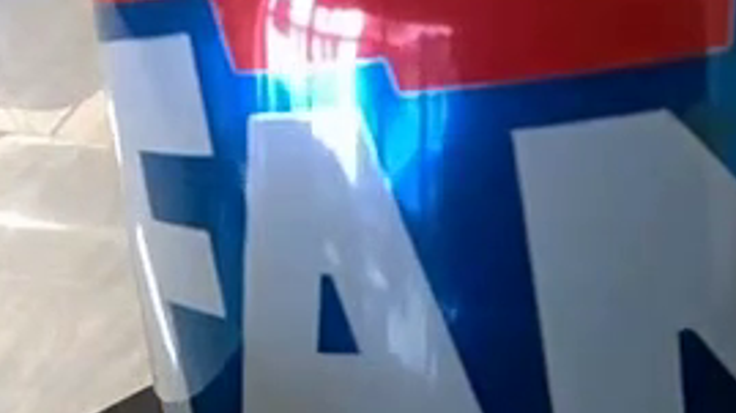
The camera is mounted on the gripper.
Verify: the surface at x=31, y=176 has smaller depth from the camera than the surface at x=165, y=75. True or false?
false
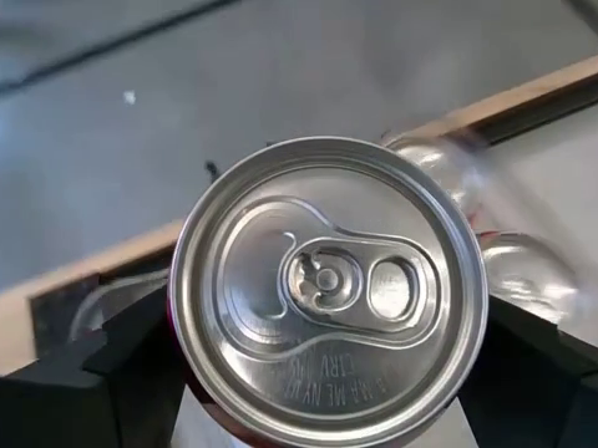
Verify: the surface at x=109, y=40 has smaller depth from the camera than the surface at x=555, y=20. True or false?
false
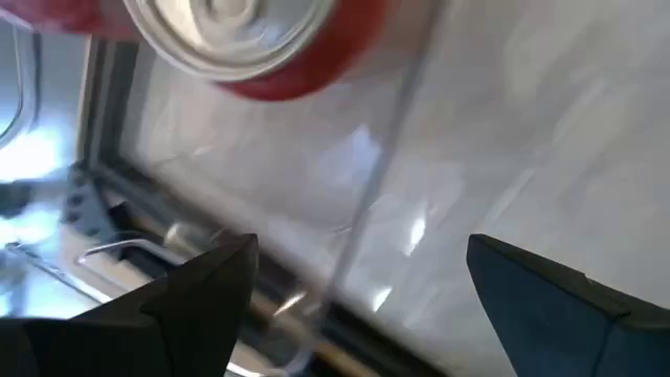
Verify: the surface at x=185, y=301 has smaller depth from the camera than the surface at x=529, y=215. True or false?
true
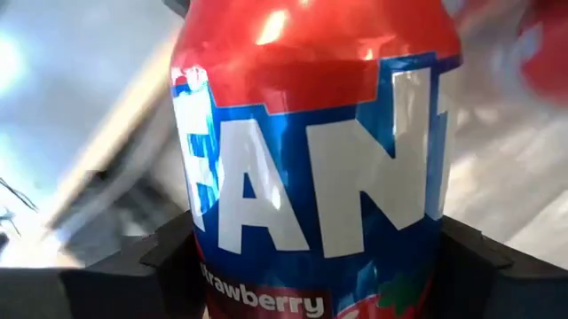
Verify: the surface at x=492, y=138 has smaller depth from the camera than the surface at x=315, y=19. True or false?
false
